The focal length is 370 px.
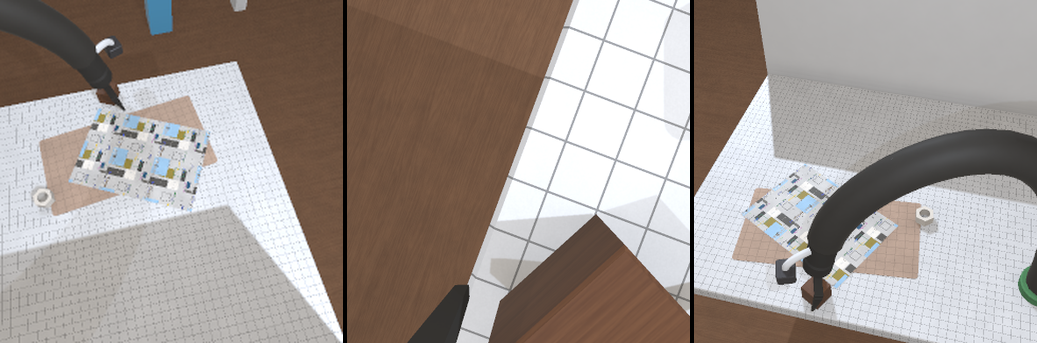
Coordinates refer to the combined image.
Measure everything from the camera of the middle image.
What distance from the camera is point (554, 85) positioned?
0.388 ft

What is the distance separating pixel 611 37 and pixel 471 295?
96 millimetres

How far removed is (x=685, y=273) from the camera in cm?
11.8

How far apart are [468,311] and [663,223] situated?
2.76 inches

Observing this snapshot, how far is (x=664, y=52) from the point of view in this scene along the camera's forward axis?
0.116 metres

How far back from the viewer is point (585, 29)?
0.383 feet

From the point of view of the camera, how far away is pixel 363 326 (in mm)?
991

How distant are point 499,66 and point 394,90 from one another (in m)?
0.275

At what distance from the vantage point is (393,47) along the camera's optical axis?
0.952 metres

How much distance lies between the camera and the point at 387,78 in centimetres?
95.7

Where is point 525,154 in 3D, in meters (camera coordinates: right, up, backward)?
(0.002, 0.005, -0.120)

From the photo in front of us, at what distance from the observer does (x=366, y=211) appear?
97.6 cm

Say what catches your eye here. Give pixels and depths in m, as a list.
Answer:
- cube [597,318]: 0.078 m

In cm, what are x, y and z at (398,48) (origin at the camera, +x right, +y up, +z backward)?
(-30.6, 31.5, -95.2)
